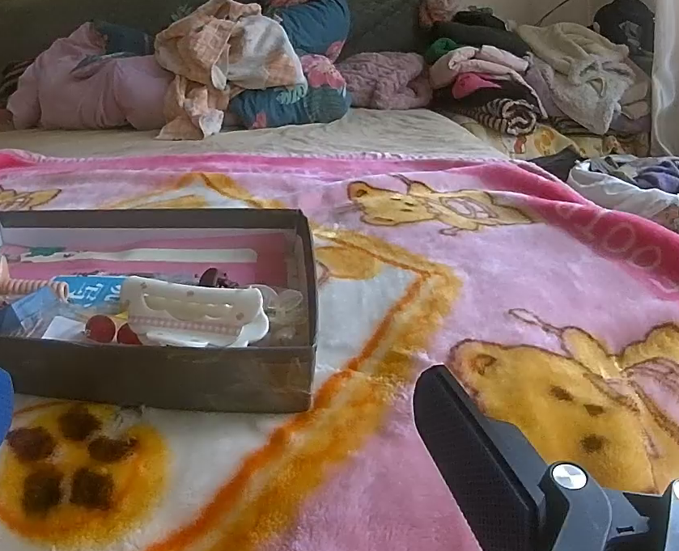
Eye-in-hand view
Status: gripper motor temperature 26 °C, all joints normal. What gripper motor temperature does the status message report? 26 °C
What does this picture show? An open dark box of small items sits on a pink blanket with a bear pattern, with piles of clothes and bedding behind it and a black gripper jaw in front.
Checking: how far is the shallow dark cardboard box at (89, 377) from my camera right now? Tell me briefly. About 22.1 centimetres.
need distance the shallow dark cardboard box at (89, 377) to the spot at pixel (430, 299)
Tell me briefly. Best guess: 23.5 centimetres.
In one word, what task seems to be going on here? Tidying
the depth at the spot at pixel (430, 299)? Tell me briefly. Around 35.7 centimetres.
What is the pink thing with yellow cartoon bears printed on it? It is a fuzzy blanket.
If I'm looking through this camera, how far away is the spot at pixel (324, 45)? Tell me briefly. Estimated at 137.3 centimetres.
